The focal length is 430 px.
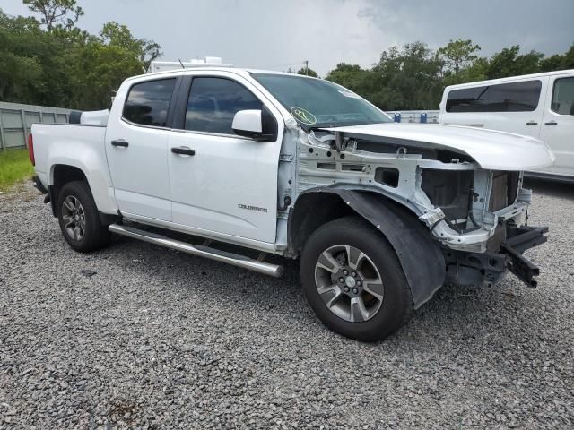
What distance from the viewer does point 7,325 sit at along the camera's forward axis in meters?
3.29

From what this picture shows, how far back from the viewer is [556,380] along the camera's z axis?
2.58 meters

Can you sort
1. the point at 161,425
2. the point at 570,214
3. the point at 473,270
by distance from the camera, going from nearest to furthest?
the point at 161,425, the point at 473,270, the point at 570,214

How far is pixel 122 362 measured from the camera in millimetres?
2797

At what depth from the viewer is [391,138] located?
108 inches

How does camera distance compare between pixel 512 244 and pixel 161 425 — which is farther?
pixel 512 244

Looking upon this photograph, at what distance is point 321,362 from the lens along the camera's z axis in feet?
9.10

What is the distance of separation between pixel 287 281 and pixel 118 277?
1.67 metres

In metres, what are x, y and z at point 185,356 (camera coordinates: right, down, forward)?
(-0.68, 0.94, 2.86)

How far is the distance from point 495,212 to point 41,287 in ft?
12.9

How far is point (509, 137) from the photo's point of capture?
307 centimetres

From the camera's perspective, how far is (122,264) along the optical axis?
14.9 feet

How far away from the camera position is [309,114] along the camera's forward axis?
3.35 meters

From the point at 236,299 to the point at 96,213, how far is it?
2.02 meters

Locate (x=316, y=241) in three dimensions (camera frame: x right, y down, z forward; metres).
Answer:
(0.21, 0.19, 3.02)

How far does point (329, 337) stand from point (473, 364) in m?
0.94

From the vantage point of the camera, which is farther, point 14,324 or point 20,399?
point 14,324

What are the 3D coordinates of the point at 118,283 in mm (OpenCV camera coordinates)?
(-1592, 649, 4059)

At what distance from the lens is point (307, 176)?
3.08 metres

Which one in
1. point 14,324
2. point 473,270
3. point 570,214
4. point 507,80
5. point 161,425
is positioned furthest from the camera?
point 507,80

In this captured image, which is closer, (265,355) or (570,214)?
(265,355)

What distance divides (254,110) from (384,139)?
0.96m

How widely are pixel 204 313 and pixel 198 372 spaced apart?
0.78 meters
